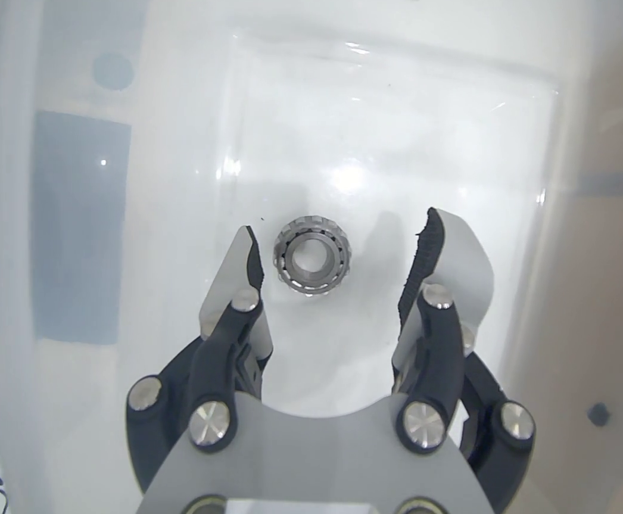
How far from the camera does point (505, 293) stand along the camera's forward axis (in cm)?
14.8

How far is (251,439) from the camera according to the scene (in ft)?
0.196

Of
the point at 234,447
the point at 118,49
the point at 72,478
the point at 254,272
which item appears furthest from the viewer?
the point at 72,478

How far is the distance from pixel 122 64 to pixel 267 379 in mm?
174

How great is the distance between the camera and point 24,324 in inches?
6.18

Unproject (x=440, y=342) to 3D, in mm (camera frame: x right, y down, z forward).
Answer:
(32, 22, 71)

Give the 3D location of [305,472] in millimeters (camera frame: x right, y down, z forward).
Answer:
(-1, 40, 55)

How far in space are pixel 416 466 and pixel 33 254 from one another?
19.3 cm

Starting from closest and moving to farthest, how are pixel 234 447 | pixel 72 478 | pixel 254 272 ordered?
pixel 234 447 < pixel 254 272 < pixel 72 478

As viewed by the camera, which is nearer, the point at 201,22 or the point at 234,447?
the point at 234,447

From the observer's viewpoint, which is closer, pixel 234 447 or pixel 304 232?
pixel 234 447

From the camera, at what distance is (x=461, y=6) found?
11.9cm

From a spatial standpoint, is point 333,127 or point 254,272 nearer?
point 254,272

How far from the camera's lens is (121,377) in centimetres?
16.2

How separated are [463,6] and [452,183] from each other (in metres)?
0.089

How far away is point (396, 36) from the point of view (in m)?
0.123

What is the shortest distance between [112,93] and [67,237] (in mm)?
75

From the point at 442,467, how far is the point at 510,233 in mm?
131

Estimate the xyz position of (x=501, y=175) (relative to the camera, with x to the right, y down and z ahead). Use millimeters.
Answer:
(98, -41, 136)

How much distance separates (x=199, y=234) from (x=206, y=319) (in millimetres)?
68

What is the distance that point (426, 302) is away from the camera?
80 mm

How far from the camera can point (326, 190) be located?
139 mm

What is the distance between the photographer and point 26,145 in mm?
137
